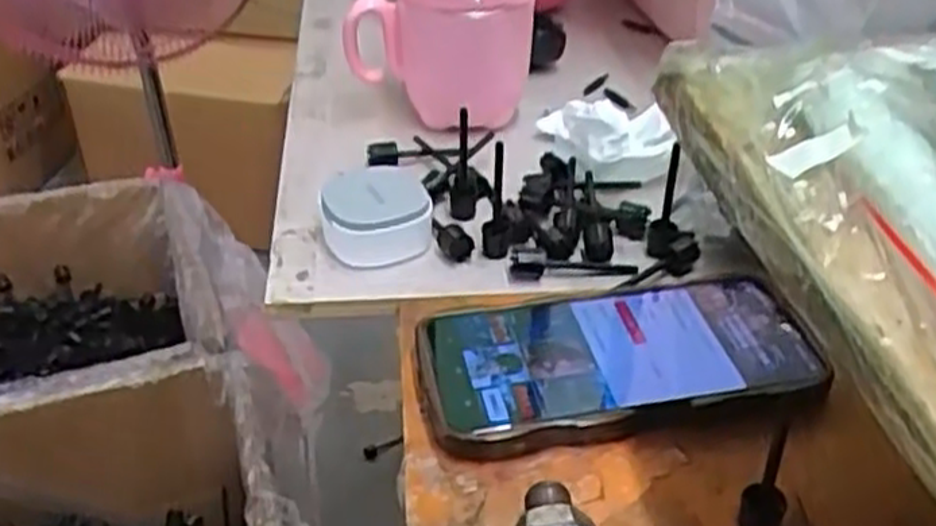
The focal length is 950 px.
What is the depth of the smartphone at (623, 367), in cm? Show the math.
Edges: (422, 396), (816, 343)
Real span parallel to the image plane ≈ 16.9 cm
Span in pixels = √((816 − 422)² + (396 − 343)²) = 398 px
Depth = focal length × real span ÷ span in pixels = 950 × 16.9 ÷ 398 = 40.3 cm
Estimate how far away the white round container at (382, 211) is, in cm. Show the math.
Edges: (319, 212), (432, 212)
Real span parallel to the image plane ≈ 5.9 cm
Span in pixels = 432 − 319 = 113 px
Depth = focal length × real span ÷ span in pixels = 950 × 5.9 ÷ 113 = 49.6 cm
